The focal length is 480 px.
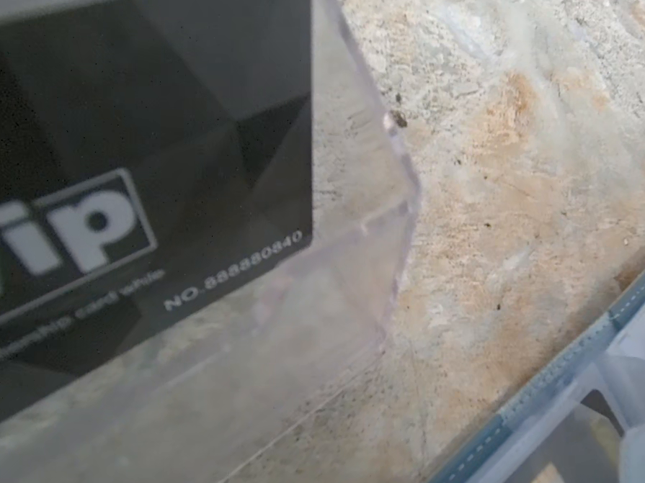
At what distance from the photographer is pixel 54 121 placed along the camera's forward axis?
0.196 feet

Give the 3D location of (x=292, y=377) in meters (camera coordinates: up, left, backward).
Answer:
(-0.026, 0.006, -0.101)

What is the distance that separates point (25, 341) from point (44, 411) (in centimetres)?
2.0

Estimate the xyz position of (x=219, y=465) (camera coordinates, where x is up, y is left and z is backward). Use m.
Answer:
(-0.039, 0.018, -0.093)

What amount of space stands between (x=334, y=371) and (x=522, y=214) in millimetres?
69

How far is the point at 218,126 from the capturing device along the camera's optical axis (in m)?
0.071

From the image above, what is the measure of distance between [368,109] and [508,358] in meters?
0.070

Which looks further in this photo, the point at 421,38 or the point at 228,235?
the point at 421,38

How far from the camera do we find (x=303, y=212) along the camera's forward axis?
3.75 inches

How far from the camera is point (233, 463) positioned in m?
0.094

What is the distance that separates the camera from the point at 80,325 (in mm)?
81

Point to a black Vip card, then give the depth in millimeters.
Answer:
[68, 170], 64 millimeters

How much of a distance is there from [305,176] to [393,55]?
6.3 cm

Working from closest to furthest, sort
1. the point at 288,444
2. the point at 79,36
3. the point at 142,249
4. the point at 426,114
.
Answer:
1. the point at 79,36
2. the point at 142,249
3. the point at 288,444
4. the point at 426,114

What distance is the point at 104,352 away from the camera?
8.8cm

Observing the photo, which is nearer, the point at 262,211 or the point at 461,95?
the point at 262,211

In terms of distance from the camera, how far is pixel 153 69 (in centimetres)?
6.2

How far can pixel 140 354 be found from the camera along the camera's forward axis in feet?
0.315
